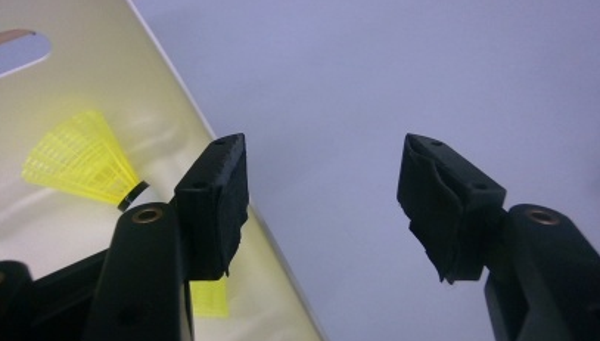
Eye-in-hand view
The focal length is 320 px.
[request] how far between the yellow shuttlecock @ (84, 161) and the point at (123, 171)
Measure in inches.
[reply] 0.9
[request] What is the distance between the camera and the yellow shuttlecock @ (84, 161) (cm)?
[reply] 20.7
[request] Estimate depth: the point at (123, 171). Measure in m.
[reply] 0.223
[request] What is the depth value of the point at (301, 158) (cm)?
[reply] 27.8
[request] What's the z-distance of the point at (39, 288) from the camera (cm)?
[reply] 6.3
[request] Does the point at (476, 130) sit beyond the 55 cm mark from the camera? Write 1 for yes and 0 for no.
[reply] 0
